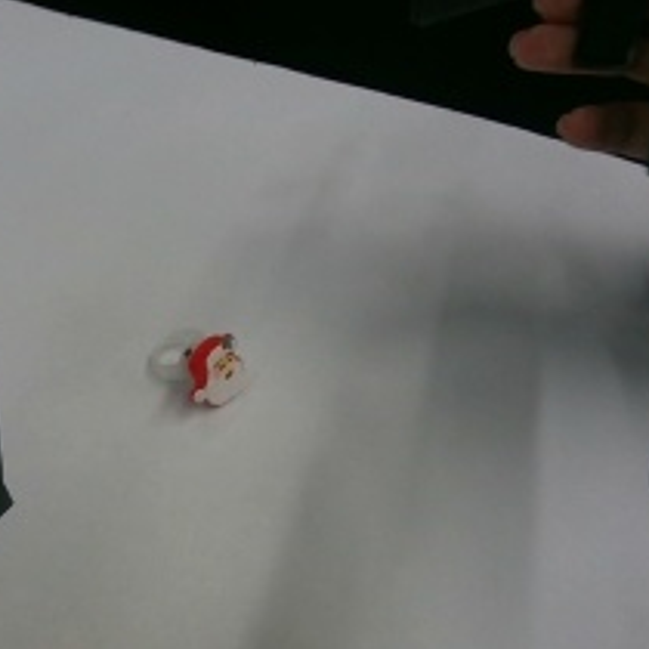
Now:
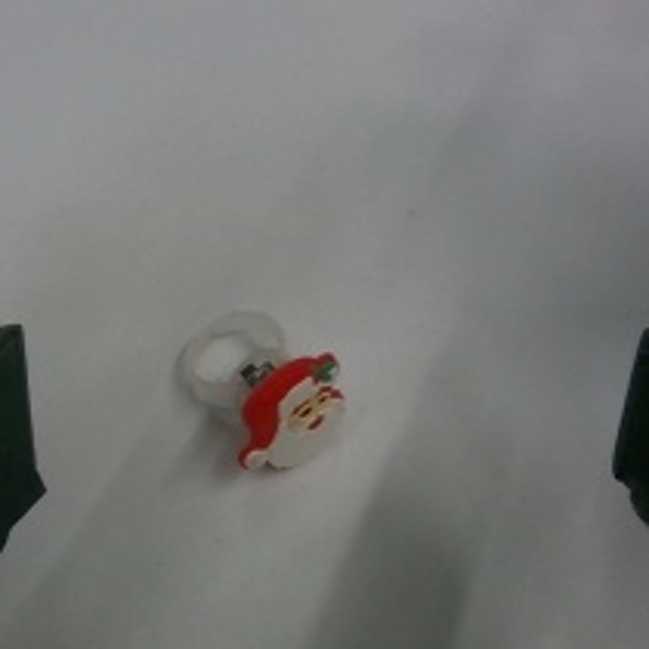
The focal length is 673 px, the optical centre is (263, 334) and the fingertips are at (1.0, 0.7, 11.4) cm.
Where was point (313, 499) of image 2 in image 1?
[236, 420]
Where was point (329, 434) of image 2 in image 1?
[238, 384]
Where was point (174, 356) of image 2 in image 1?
[144, 360]
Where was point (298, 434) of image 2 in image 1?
[220, 382]
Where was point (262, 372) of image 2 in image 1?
[193, 347]
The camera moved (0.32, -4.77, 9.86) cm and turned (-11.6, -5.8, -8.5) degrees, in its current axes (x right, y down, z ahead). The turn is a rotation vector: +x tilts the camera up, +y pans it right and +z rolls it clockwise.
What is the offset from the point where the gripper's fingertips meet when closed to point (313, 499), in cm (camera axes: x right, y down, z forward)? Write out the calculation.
Match in image 1: (236, 420)
Lens distortion: small
Corrected for the turn = (236, 420) rotated by (11.6, 5.8, 8.5) degrees = (302, 284)
Disparity in y = 284 − 499 = -215 px
Pixels from centre = 284 − 334 = -50 px
Depth = (focal length × move down − pixels from centre × move ahead) ÷ disparity = (673 × (-4.77) − (-50) × 9.86) ÷ (-215) = (-3210.21 − (-493)) ÷ (-215) = -2717.21 ÷ (-215) = 12.6 cm
Right of the camera = (x − centre x) × depth ÷ focal length = (313 − 263) × 12.6 ÷ 673 = 0.9 cm
Down from the camera = (y − centre y) × depth ÷ focal length = (499 − 334) × 12.6 ÷ 673 = 3.1 cm
From the fingertips = (right, down, depth) − fingertips = (0.9, 3.1, 12.6) − (1.0, 0.7, 11.4) = (-0.1, 2.4, 1.2) cm
Would the fingertips close on that exact spot? no
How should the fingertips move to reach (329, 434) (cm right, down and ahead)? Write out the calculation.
Match in image 1: (238, 384)
Lens distortion: small
Corrected for the turn = (238, 384) rotated by (11.6, 5.8, 8.5) degrees = (309, 248)
Disparity in y = 248 − 434 = -186 px
Pixels from centre = 248 − 334 = -86 px
Depth = (focal length × move down − pixels from centre × move ahead) ÷ disparity = (673 × (-4.77) − (-86) × 9.86) ÷ (-186) = (-3210.21 − (-847.96)) ÷ (-186) = -2362.25 ÷ (-186) = 12.7 cm
Right of the camera = (x − centre x) × depth ÷ focal length = (329 − 263) × 12.7 ÷ 673 = 1.2 cm
Down from the camera = (y − centre y) × depth ÷ focal length = (434 − 334) × 12.7 ÷ 673 = 1.9 cm
From the fingertips = (right, down, depth) − fingertips = (1.2, 1.9, 12.7) − (1.0, 0.7, 11.4) = (0.2, 1.2, 1.3) cm
Would the fingertips close on that exact spot? maybe
